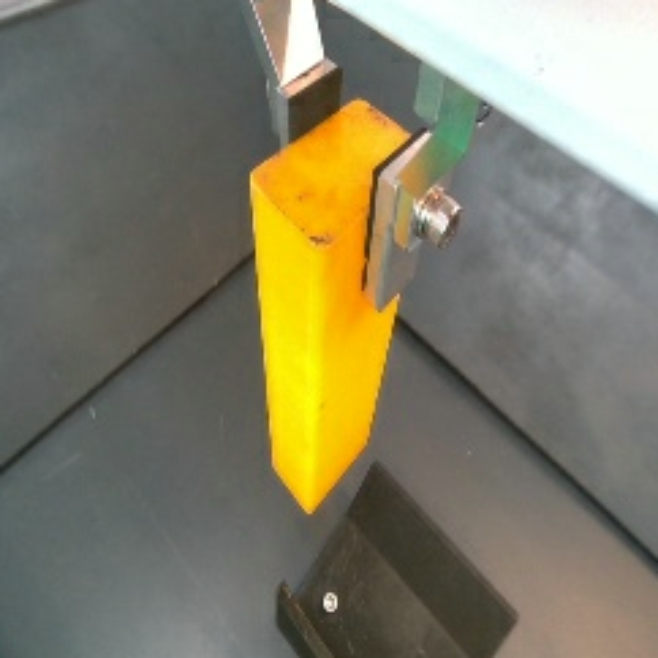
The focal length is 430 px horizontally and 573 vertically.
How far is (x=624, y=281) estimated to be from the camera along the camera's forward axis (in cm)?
33.7

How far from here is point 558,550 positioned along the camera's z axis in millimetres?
340

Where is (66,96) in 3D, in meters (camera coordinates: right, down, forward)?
(-0.210, -0.140, 0.331)

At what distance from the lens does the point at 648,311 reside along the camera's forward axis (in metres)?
0.329

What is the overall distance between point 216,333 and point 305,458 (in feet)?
0.723

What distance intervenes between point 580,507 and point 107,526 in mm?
379

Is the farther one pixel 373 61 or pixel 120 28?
pixel 373 61

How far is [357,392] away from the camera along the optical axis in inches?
7.95

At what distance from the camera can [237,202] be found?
1.408ft

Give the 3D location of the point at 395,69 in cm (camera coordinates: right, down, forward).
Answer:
(6.9, -20.1, 43.9)

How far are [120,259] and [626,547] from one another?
0.456 meters

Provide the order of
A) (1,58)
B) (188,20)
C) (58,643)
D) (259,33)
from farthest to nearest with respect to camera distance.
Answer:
1. (188,20)
2. (1,58)
3. (58,643)
4. (259,33)

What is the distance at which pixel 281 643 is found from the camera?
0.954ft

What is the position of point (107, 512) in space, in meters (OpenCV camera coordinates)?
(-0.168, 0.104, 0.316)

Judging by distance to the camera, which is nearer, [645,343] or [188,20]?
[645,343]

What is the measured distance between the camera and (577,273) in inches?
13.92

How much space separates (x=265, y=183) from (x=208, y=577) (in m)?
0.248

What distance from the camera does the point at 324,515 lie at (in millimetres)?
334

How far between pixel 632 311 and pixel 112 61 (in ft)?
1.471

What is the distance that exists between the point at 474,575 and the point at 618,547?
14.6 cm

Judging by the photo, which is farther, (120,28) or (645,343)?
(120,28)

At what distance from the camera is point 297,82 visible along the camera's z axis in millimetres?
139

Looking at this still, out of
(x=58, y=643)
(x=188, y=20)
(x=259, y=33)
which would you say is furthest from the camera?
(x=188, y=20)
